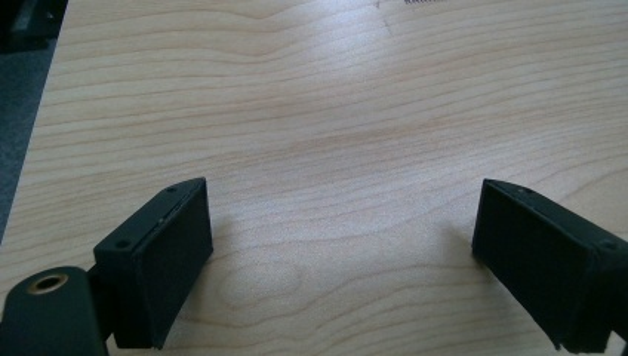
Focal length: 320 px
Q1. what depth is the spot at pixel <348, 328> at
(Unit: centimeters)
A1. 9

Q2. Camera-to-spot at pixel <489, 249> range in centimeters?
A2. 8

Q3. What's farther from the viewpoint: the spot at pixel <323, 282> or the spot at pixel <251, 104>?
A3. spot at pixel <251, 104>

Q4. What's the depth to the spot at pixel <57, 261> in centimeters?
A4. 10

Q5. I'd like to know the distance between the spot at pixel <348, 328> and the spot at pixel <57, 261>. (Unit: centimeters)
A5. 9

